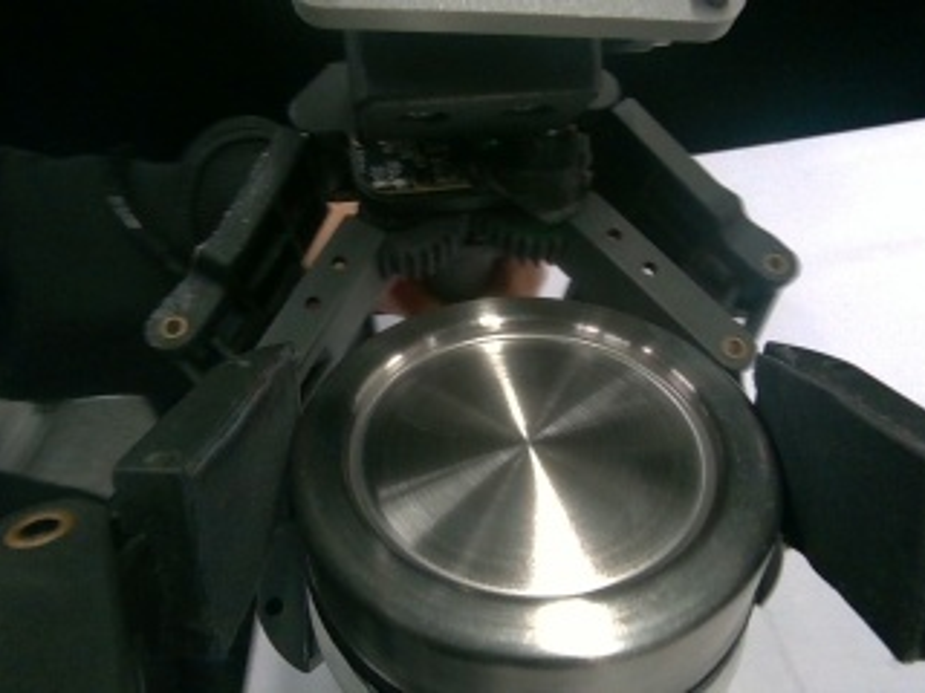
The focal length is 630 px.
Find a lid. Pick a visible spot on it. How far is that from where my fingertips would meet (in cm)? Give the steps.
Where the fingertips would meet: at (519, 382), depth ≈ 11.2 cm
Lid: at (530, 463), depth ≈ 7.9 cm
Ahead = object depth - fingertip depth = 7.9 - 11.2 = -3.3 cm
Right of the fingertips ≈ -0.1 cm
Down from the fingertips ≈ 0.8 cm
Straight-line distance = √(ahead² + right² + down²) = √((-3.3)² + (-0.1)² + 0.8²) = 3.4 cm
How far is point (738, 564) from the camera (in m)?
0.07
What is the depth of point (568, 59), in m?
0.10
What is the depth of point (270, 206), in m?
0.12
